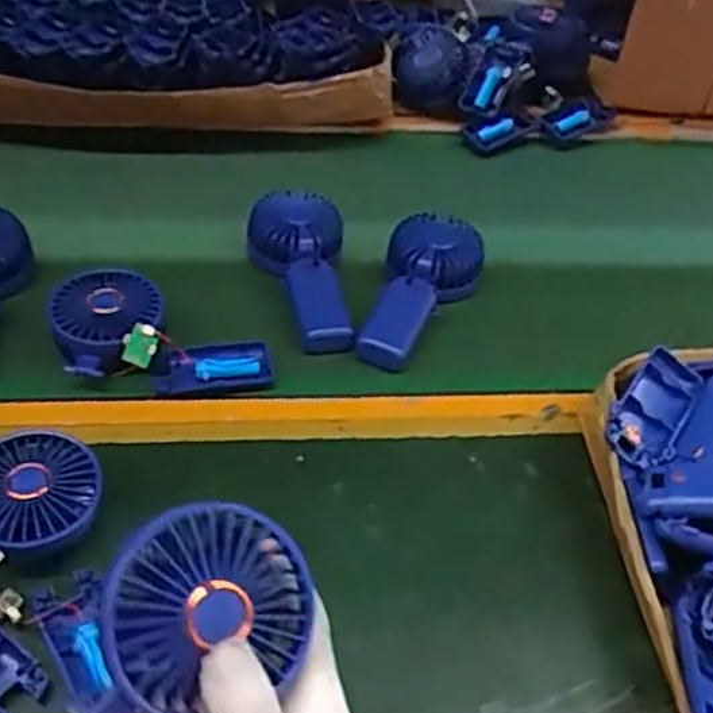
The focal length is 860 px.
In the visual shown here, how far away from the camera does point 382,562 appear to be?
57.6 centimetres

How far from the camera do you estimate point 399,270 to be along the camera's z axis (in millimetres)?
744

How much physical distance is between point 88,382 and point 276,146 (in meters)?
0.38

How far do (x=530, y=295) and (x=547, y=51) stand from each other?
422mm

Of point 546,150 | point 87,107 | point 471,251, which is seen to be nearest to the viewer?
point 471,251

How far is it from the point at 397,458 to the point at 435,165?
43.1cm

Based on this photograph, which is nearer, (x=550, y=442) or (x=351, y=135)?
(x=550, y=442)

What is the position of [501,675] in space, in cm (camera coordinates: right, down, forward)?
(8.9, 19.6, 52.4)

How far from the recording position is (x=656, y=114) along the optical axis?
3.424 ft

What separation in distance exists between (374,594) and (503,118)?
602mm

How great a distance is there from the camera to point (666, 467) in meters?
0.57

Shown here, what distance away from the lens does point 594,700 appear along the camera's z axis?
0.52m

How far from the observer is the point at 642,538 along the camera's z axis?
1.785 ft

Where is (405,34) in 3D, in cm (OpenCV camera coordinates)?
(5.6, -36.6, 98.3)

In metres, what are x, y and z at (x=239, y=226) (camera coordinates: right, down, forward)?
(-0.107, -0.119, 0.782)

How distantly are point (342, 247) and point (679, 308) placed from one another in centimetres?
31.1

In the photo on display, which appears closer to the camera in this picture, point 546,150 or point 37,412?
point 37,412

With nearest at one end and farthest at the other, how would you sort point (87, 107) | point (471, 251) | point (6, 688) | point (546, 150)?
point (6, 688)
point (471, 251)
point (87, 107)
point (546, 150)

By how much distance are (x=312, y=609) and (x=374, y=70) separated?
0.67 meters

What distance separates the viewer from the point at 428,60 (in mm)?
960

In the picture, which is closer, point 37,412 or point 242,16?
point 37,412

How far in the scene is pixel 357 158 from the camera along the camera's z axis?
3.075 feet

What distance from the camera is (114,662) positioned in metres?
0.33
